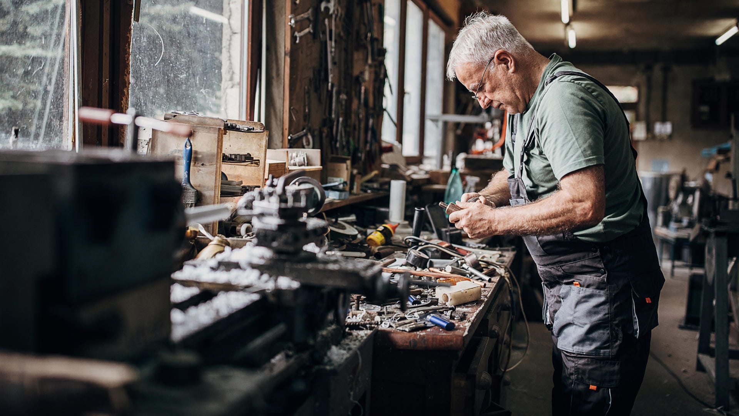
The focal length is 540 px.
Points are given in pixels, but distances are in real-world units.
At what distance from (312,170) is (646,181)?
7525 millimetres

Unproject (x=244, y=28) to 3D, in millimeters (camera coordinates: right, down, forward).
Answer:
(-618, -887, 2668)

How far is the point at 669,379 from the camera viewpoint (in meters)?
3.40

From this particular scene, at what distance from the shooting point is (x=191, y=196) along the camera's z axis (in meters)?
1.83

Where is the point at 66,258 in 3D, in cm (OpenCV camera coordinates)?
(-37, 6, 67)

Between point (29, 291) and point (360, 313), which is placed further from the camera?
point (360, 313)

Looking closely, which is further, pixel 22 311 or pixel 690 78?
pixel 690 78

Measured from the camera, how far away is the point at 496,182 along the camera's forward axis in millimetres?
2219

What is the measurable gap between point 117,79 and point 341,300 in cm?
120

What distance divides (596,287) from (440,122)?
3517 millimetres

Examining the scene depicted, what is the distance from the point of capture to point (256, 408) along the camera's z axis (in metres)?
0.73

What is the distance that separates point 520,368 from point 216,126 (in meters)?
2.55

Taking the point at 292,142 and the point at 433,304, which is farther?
the point at 292,142

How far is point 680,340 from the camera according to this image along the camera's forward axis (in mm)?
4129

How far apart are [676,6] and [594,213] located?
266 inches

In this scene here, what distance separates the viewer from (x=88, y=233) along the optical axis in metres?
0.69

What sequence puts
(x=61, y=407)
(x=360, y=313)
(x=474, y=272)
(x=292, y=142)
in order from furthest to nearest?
(x=292, y=142)
(x=474, y=272)
(x=360, y=313)
(x=61, y=407)

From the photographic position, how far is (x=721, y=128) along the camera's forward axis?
997cm

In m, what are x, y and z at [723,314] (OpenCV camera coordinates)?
(1.92, 0.58, 2.92)

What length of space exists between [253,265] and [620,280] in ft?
3.80

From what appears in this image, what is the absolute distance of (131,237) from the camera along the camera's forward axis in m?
0.75

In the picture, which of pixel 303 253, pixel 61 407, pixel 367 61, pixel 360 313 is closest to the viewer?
pixel 61 407

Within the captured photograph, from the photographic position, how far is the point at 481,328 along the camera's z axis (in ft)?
6.33
